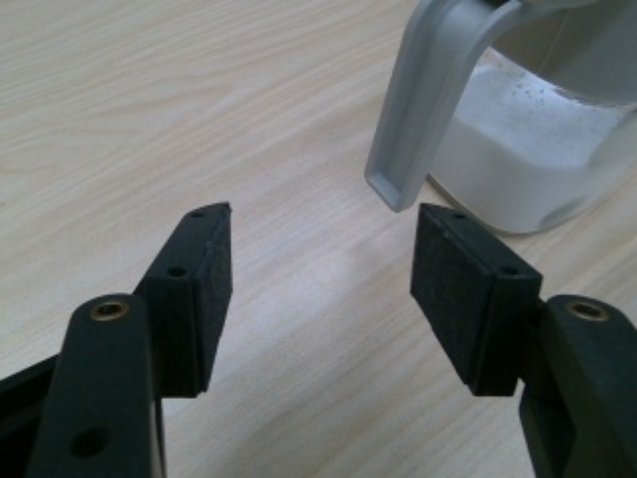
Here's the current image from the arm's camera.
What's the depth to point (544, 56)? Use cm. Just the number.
12.2
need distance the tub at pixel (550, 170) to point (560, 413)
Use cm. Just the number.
10.7
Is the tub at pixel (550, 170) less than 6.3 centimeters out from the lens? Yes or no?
no
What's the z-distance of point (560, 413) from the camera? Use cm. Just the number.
7.1
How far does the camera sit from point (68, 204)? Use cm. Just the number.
17.8
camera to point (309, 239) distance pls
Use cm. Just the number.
17.4
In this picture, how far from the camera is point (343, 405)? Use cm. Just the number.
13.8
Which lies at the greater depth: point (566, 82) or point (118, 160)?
point (118, 160)
